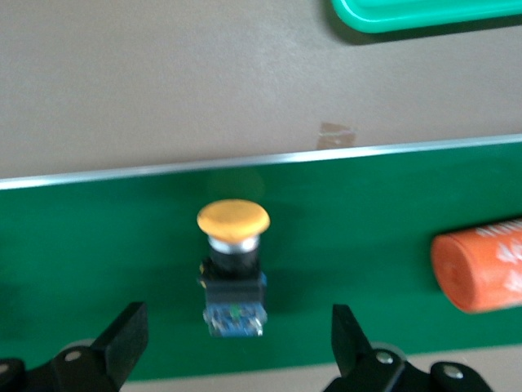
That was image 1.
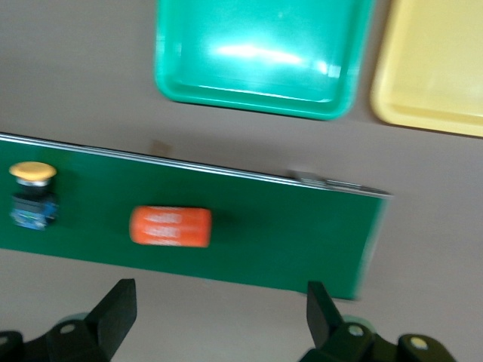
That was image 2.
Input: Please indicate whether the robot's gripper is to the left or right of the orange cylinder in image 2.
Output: right
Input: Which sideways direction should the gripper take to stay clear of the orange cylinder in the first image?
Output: left
